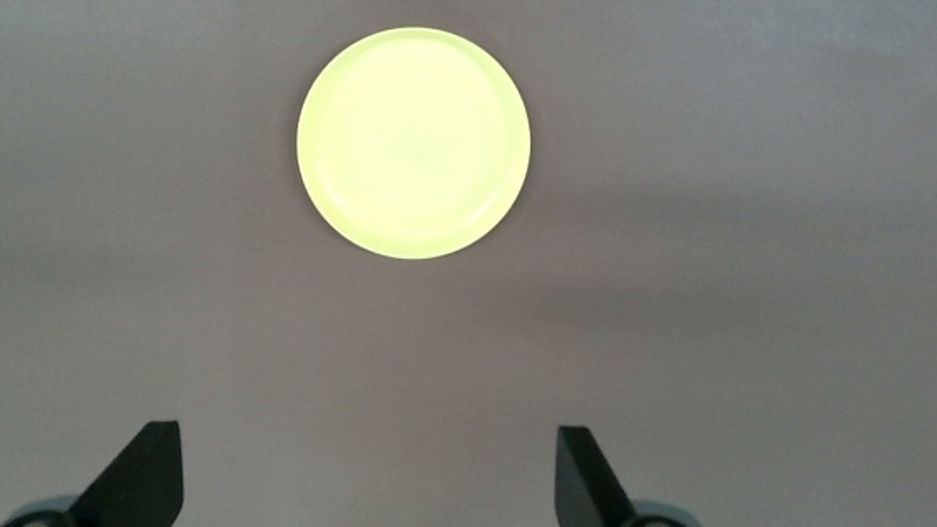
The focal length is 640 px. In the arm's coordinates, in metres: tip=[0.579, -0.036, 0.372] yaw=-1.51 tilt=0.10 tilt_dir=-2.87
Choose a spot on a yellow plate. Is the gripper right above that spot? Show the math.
Yellow plate: pixel (415, 129)
Where the gripper would land: (390, 185)
Error right in the image: about 0.022 m
Error up in the image: about 0.047 m
Image right, in the arm's axes = (cos(yaw), sin(yaw)) = (cos(-1.51), sin(-1.51)) = (0.061, -0.998)
Image up, in the arm's axes = (-sin(yaw), cos(yaw)) = (0.998, 0.061)
Move = error right * image right + error up * image up = 0.022 * (0.061, -0.998) + 0.047 * (0.998, 0.061) = (0.048, -0.019) m
New position = tip + move = (0.579, -0.036) + (0.048, -0.019) = (0.627, -0.055) m
Distance to move = sqrt(0.048^2 + (-0.019)^2) = 0.052 m
Lined up (within 0.02 m)? 0.052 >= 0.02, so no
